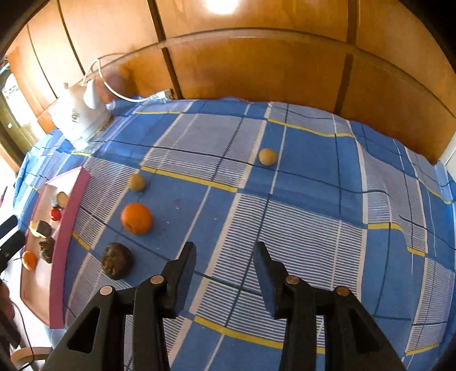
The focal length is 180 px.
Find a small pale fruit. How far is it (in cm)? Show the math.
Position in the image: (266, 156)
Edge pixels: (258, 157), (277, 157)
Span in pixels = 277 - 258 = 19 px
Real span ≈ 2.5 cm
Depth = focal length · real span / span in pixels = 180 · 2.5 / 19 = 23.7 cm
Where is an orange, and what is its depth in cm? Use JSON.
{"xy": [136, 219], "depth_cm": 18.3}
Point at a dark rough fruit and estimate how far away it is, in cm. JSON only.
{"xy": [116, 258], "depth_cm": 16.6}
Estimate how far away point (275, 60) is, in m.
0.251
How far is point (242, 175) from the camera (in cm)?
23.1
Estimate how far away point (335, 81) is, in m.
0.236
